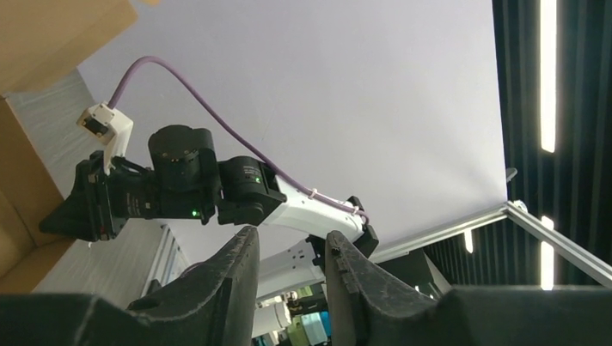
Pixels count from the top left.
From the lens, the spot at pixel <29, 126> is about 53.3 centimetres away.
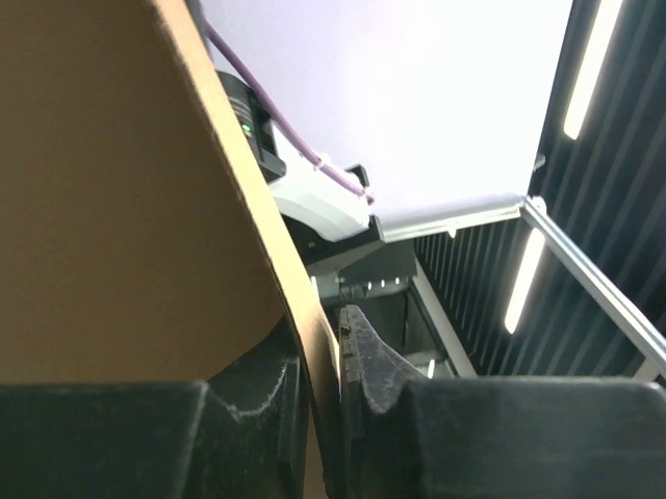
From the lens, the spot at pixel <240, 36> is about 69.5 centimetres away.
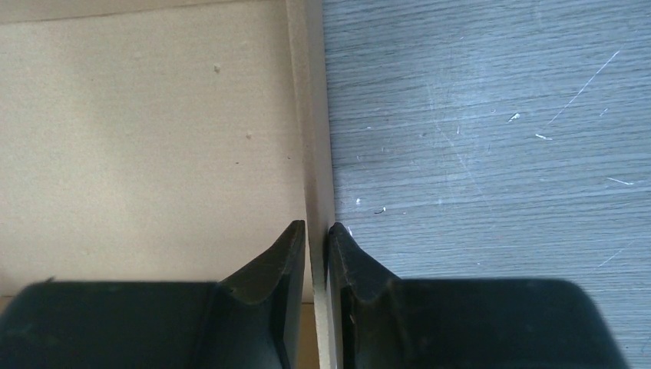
From the lens, the spot at pixel <566, 177> is about 16.6 centimetres away.
